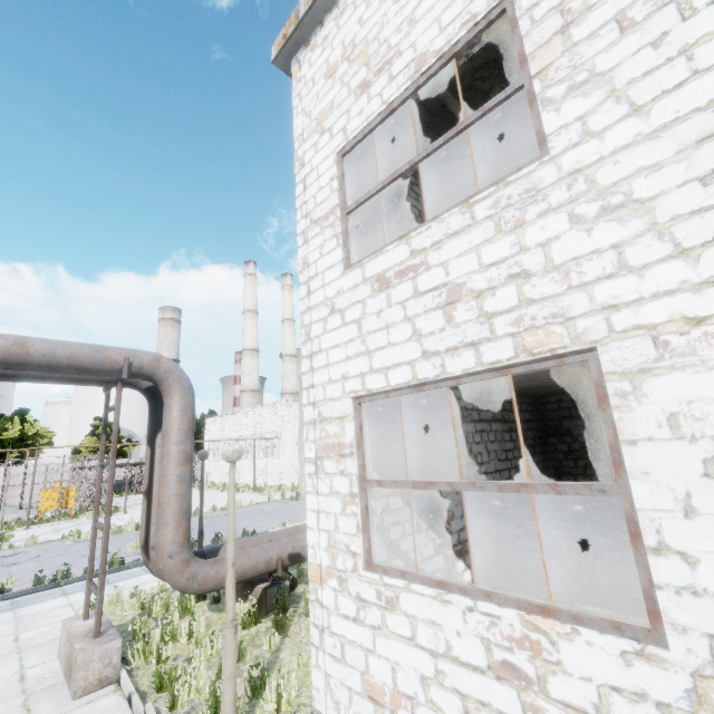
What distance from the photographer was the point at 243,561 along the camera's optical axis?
23.9 ft

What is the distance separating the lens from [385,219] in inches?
312

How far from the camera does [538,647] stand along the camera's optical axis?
2.92m

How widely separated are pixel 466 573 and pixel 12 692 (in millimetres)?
7679

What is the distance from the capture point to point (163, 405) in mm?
7797

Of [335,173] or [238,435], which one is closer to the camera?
[335,173]

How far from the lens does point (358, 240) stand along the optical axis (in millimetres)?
7082

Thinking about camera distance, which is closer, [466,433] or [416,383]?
[416,383]

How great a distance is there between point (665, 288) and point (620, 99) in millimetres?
1677

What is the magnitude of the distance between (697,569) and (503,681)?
1.86 metres

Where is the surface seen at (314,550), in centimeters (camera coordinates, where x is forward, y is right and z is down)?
(502, -60, 272)

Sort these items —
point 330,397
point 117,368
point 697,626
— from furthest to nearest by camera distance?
point 117,368 → point 330,397 → point 697,626

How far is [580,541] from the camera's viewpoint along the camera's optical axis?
9.02m

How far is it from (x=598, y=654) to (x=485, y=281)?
10.4 feet

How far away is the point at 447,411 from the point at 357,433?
3.82 metres

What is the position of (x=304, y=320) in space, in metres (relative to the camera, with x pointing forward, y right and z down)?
(5.88, -0.87, -0.60)

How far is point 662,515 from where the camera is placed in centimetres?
248

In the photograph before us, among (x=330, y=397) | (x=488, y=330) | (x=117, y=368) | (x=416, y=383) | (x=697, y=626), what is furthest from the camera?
(x=117, y=368)

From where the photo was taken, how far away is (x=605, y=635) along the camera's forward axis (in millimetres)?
2633

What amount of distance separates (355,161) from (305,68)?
72.3 inches

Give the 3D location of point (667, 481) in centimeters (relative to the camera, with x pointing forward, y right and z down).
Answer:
(248, 216, 87)

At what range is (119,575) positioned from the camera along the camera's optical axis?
35.4 feet
